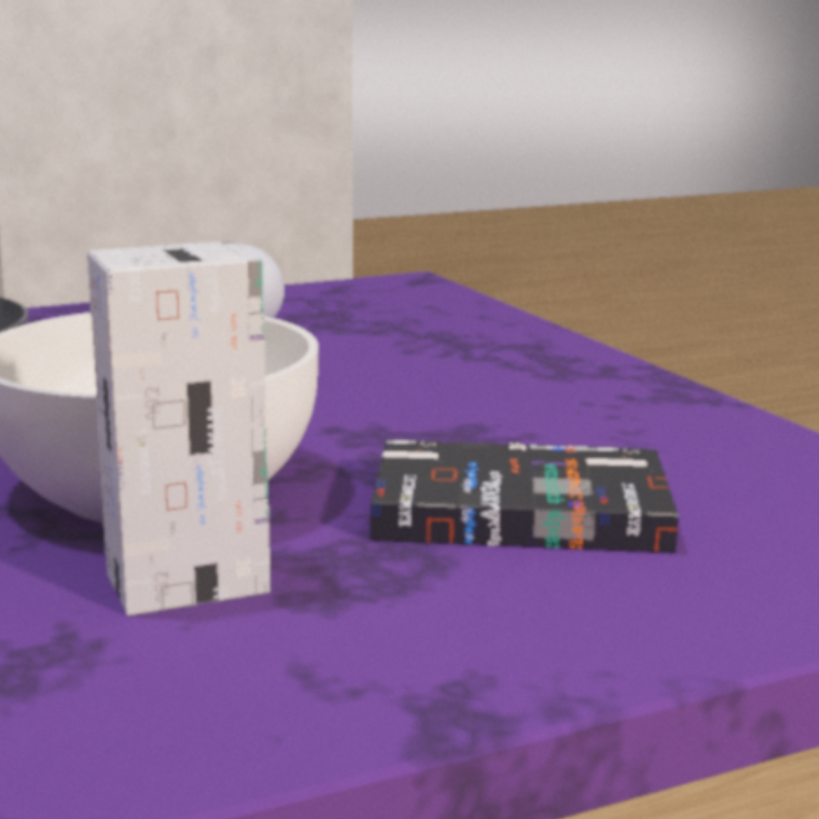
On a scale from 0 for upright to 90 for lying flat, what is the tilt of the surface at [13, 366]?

5 degrees

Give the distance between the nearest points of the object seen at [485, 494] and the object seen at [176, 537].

4.6 cm

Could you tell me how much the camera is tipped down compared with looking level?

18 degrees

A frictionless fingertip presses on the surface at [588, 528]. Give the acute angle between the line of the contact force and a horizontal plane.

0 degrees

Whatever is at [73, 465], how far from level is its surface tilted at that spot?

72 degrees

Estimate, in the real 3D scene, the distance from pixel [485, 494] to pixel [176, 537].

11.8 cm

